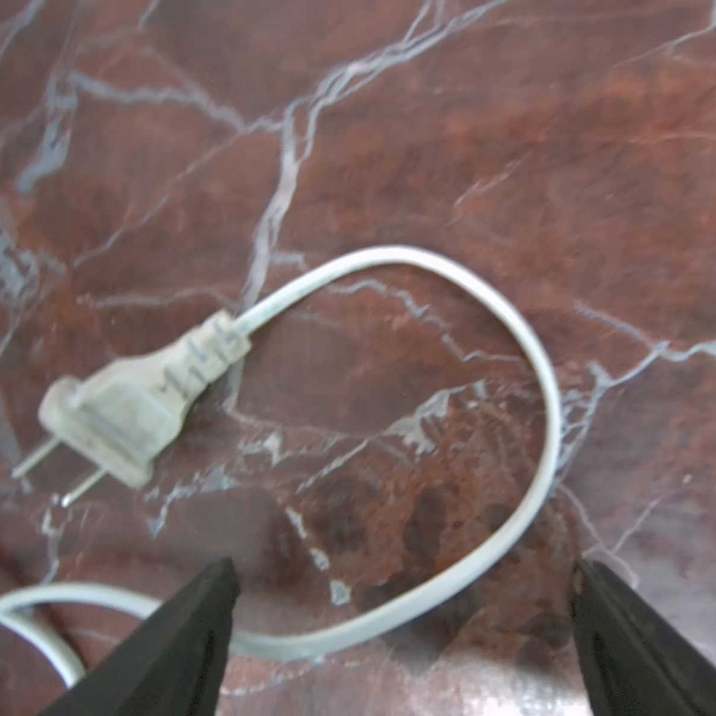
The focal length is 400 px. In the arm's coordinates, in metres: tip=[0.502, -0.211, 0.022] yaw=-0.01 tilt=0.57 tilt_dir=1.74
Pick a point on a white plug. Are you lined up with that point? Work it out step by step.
White plug: at (115, 413)
Spot straight below the gripper: (406, 566)
Error right in the image ≈ -0.068 m
Error up in the image ≈ 0.037 m
Image right, in the arm's axes = (cos(yaw), sin(yaw)) = (cos(-0.01), sin(-0.01)) = (1.000, -0.010)
Image up, in the arm's axes = (-sin(yaw), cos(yaw)) = (0.010, 1.000)
Move = error right × image right + error up × image up = -0.068 × (1.000, -0.010) + 0.037 × (0.010, 1.000) = (-0.068, 0.038) m
New position = tip + move = (0.502, -0.211) + (-0.068, 0.038) = (0.434, -0.173) m
Distance to move = √((-0.068)² + 0.038²) = 0.078 m
Lined up (within 0.02 m)? 0.078 ≥ 0.02, so no
